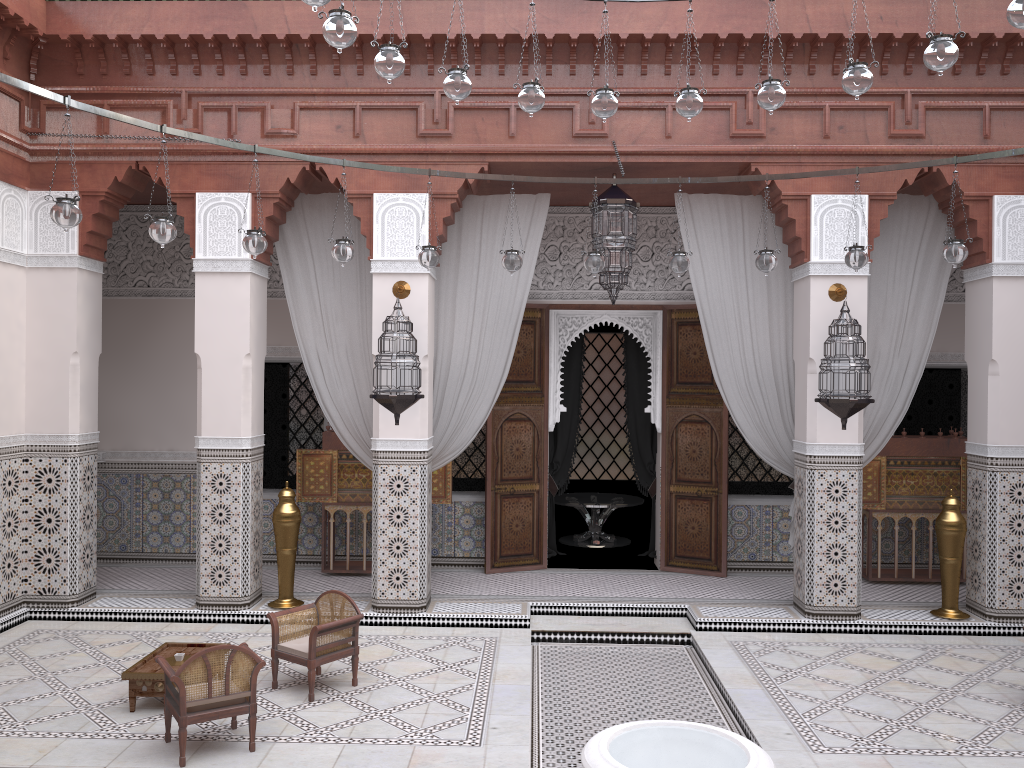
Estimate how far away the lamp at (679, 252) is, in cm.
329.7
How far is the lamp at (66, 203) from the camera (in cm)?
241.2
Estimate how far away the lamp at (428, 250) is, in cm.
321.0
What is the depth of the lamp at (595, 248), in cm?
331.5
